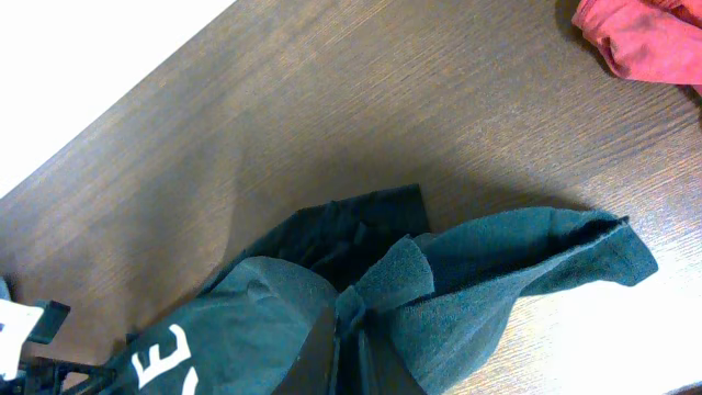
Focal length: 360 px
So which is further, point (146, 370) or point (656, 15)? point (146, 370)
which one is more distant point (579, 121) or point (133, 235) point (133, 235)
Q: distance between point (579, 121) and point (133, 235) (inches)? 22.1
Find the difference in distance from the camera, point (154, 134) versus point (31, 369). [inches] 5.7
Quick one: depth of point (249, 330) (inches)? 16.1
